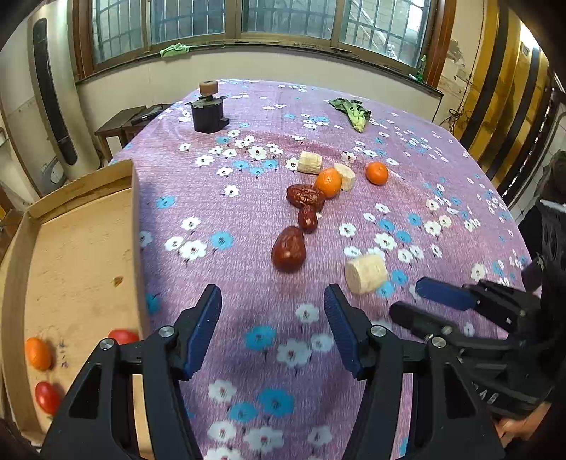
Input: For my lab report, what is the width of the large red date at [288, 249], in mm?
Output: roughly 29 mm
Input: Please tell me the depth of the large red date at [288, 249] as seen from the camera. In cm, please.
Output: roughly 18.2 cm
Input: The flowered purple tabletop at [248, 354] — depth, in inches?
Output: roughly 5.9 in
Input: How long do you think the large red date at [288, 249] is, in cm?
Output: roughly 4.4 cm
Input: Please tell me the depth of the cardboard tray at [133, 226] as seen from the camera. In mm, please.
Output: roughly 163 mm
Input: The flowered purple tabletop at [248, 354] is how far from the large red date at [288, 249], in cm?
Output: roughly 9.2 cm
